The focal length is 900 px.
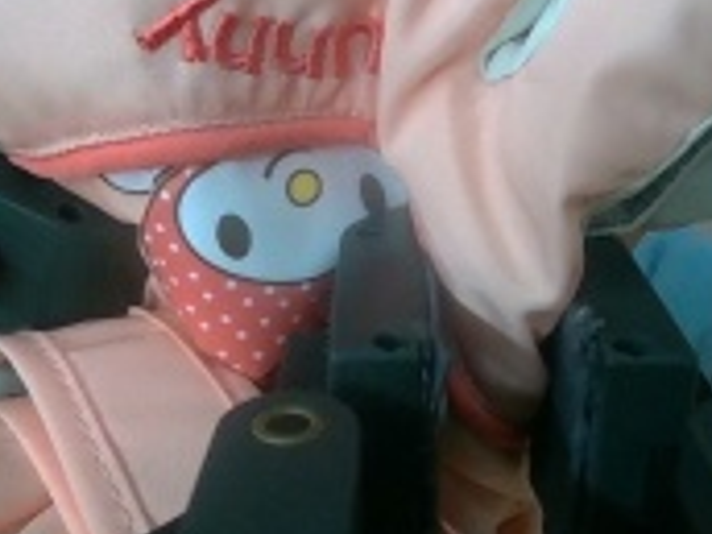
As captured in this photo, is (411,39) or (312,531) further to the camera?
(411,39)

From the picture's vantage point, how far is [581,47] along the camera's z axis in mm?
78

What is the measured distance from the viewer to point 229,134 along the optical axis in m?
0.10

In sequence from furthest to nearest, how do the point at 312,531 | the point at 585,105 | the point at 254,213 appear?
the point at 254,213, the point at 585,105, the point at 312,531

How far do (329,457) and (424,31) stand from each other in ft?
0.14

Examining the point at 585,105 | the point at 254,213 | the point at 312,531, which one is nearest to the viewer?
the point at 312,531

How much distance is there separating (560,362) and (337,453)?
1.10 inches

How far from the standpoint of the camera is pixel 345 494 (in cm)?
6.2

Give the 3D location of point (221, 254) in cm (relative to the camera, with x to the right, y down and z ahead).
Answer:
(-1.5, -0.1, 9.9)

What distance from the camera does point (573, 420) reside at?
79 mm

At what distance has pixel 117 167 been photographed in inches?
3.92

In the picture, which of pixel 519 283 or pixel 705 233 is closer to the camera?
pixel 519 283

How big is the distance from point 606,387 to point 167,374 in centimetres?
4.7

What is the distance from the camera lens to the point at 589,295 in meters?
0.08

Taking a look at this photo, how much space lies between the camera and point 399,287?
85 millimetres

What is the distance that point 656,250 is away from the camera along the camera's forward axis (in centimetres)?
25.1

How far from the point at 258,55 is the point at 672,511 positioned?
59 mm

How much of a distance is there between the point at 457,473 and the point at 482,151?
0.03 meters

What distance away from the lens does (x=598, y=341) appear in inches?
3.03

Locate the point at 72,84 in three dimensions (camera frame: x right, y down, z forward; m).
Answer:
(-0.030, -0.019, 0.095)

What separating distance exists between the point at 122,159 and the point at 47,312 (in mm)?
18

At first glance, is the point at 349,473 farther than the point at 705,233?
No

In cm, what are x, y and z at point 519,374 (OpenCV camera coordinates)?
(1.6, 1.1, 9.0)
